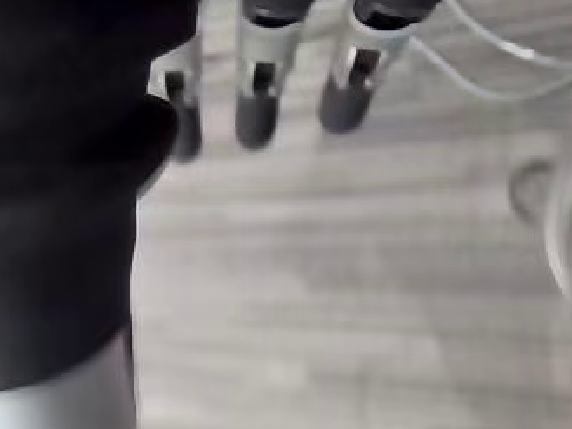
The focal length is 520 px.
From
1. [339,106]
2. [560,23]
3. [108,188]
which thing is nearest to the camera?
[108,188]

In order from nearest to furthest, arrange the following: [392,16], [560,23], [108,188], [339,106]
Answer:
1. [108,188]
2. [392,16]
3. [339,106]
4. [560,23]

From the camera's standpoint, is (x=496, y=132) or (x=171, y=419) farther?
(x=171, y=419)

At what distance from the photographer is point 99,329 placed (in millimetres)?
63

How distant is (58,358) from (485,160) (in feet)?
2.022

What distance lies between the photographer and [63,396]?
62mm

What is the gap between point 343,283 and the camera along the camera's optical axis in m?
0.662

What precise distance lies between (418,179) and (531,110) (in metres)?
0.135

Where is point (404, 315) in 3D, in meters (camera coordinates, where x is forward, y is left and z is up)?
(0.642, -0.136, -0.117)

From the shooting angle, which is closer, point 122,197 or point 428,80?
point 122,197

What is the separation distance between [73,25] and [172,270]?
0.702 metres

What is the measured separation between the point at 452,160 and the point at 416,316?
0.184 meters

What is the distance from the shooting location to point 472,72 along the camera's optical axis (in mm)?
623

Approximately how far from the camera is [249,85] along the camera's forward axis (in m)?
0.179

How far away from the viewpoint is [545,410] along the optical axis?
1.975 ft

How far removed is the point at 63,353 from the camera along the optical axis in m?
0.059

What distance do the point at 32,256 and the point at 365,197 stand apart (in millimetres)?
616

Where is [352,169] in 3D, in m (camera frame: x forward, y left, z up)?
(0.660, -0.079, 0.056)

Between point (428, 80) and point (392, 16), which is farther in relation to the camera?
point (428, 80)

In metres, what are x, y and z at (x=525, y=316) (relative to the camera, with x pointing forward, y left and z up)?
(0.608, -0.254, -0.109)

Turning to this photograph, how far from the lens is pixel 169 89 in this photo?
0.132 metres

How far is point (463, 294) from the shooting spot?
2.053ft

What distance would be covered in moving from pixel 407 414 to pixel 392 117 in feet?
1.141
